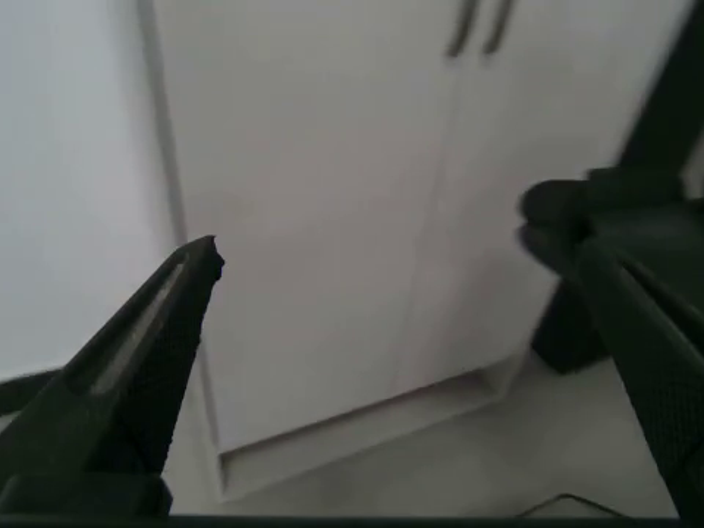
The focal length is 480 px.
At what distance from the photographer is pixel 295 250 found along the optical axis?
408mm

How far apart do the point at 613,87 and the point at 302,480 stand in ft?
2.052

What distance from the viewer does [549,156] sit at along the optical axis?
506 millimetres

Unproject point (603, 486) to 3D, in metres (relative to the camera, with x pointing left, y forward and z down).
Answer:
(-0.390, 0.727, 0.346)

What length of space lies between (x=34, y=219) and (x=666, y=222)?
1.946ft

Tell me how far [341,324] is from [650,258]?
1.049 feet

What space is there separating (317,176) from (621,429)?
747 millimetres

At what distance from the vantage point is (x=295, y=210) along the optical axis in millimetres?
384

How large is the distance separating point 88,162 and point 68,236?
0.319 ft

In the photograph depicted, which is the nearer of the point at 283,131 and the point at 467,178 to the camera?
the point at 283,131

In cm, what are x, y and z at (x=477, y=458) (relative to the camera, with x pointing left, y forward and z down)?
(-19.5, 74.0, 30.4)

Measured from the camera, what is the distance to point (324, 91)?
0.340 metres

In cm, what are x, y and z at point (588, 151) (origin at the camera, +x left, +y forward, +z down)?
(-26.6, 53.4, -12.6)

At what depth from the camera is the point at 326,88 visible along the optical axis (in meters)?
0.339

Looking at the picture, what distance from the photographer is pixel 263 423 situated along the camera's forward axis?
1.755 ft

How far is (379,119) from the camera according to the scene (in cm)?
37.6

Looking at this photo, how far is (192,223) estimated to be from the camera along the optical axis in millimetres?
344

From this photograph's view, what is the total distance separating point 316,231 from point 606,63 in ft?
1.116

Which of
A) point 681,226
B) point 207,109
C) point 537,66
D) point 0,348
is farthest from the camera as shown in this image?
point 0,348

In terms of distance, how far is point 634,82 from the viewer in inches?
19.79

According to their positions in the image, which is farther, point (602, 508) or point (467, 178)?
point (602, 508)

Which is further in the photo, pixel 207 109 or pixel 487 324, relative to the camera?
pixel 487 324

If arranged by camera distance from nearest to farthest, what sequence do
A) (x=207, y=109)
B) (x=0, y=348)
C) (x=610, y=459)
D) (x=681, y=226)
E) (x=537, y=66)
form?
(x=681, y=226), (x=207, y=109), (x=537, y=66), (x=0, y=348), (x=610, y=459)
